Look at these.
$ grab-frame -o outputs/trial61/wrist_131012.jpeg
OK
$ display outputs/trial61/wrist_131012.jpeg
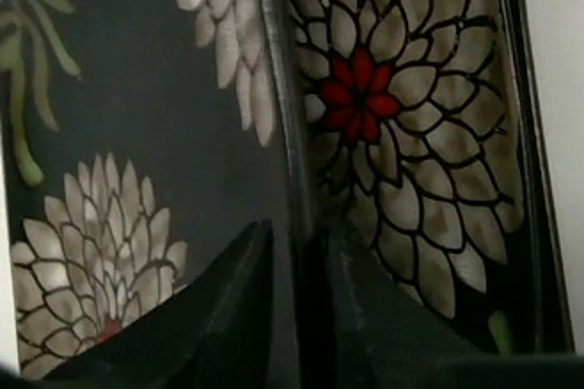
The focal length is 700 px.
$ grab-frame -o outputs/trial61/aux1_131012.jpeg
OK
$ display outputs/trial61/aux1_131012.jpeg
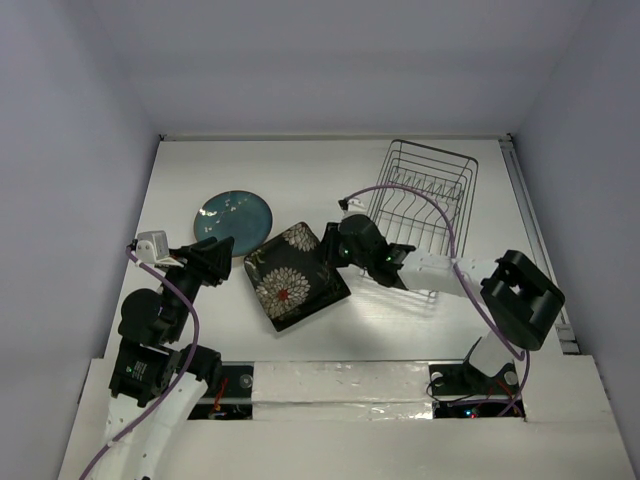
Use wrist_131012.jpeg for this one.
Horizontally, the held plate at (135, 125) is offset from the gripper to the left.
